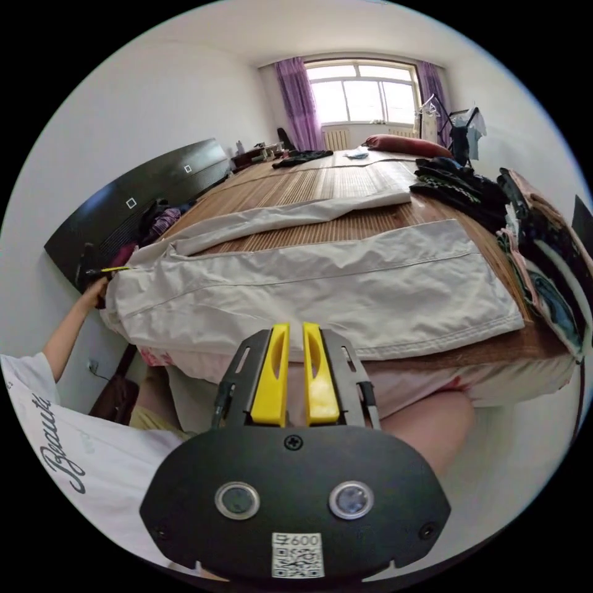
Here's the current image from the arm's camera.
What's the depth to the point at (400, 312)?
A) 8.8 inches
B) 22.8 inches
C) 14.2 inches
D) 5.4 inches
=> A
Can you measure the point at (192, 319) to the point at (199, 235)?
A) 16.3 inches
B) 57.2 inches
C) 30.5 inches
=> A
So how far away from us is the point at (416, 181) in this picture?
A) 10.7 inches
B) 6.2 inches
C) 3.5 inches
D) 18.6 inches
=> D
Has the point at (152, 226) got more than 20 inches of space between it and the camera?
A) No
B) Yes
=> B
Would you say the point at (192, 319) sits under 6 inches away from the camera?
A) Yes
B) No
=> B
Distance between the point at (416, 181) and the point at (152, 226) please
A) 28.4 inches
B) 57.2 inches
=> B
